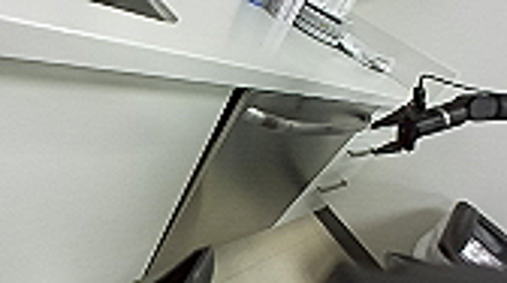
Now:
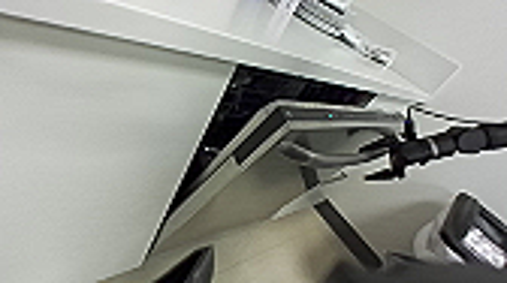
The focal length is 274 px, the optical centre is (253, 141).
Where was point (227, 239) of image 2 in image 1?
[228, 246]
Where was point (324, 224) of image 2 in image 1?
[324, 230]
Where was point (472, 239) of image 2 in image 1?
[471, 251]
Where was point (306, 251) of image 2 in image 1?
[306, 258]
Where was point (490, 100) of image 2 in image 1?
hidden
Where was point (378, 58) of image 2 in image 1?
[378, 67]
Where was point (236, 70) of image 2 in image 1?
[233, 93]
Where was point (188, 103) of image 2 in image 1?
[187, 123]
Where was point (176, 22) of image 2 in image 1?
[173, 53]
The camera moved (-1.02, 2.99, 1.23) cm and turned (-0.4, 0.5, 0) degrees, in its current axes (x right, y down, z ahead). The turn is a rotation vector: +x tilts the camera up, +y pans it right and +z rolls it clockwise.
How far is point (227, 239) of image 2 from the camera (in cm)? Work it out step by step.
Match in image 1: (228, 246)
Lens distortion: small
Corrected for the turn = (228, 246) rotated by (0.4, -0.5, 0) degrees = (226, 244)
Shift in y = 244 − 239 = 5 px, too small to triangulate
Depth ≈ 125.0 cm
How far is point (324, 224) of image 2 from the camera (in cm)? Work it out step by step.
Match in image 1: (324, 230)
Lens distortion: small
Corrected for the turn = (324, 230) rotated by (0.4, -0.5, 0) degrees = (321, 228)
Shift in y = 228 − 224 = 4 px, too small to triangulate
Depth ≈ 166.7 cm
